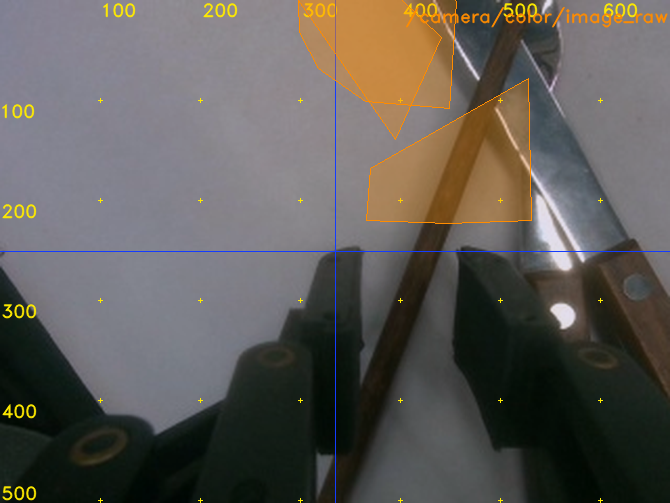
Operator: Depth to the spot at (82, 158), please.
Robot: 13.0cm
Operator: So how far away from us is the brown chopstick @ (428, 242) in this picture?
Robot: 11.0cm
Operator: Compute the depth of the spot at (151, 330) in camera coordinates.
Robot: 12.4cm
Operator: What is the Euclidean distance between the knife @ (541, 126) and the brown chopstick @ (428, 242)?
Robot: 3.9cm
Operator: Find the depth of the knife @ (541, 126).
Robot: 10.5cm
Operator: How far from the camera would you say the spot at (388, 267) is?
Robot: 11.6cm
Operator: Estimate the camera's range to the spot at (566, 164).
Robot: 10.4cm
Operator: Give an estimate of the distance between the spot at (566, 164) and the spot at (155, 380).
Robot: 11.7cm
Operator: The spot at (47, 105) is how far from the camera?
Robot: 13.3cm
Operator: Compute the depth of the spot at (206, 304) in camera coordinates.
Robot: 12.2cm
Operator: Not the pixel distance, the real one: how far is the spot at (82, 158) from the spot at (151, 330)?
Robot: 5.1cm
